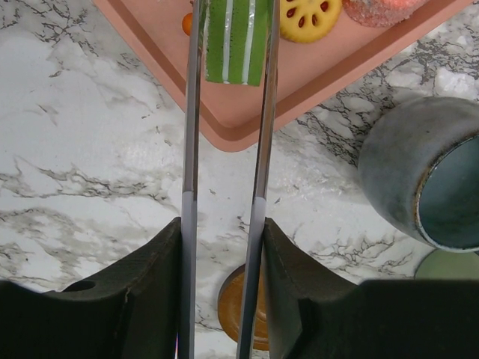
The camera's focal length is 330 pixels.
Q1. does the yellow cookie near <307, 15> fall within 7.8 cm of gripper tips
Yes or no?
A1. no

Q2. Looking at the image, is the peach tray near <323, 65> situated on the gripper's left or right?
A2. right

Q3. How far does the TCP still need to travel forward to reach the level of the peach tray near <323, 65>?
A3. 11.9 cm

